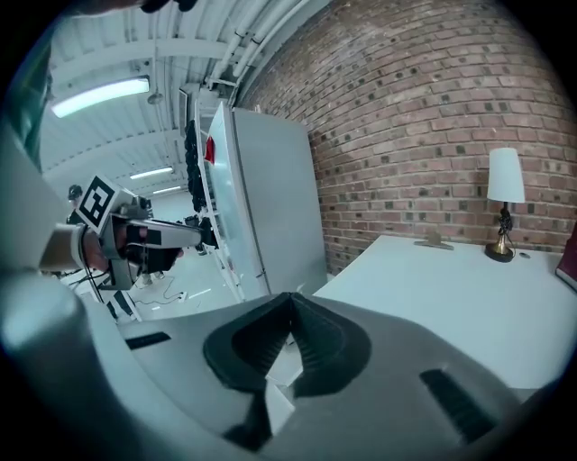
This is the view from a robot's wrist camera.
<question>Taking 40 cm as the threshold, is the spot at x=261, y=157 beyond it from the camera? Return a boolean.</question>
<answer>True</answer>
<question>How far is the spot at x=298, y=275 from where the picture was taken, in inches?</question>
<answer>31.7 in</answer>
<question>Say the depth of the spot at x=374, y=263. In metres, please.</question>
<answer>0.454 m</answer>
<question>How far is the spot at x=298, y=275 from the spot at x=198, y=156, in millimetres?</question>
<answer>1124 mm</answer>
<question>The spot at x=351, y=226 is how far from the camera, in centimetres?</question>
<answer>82.5 cm</answer>
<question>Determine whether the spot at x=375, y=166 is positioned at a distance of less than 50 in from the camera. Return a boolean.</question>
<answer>True</answer>
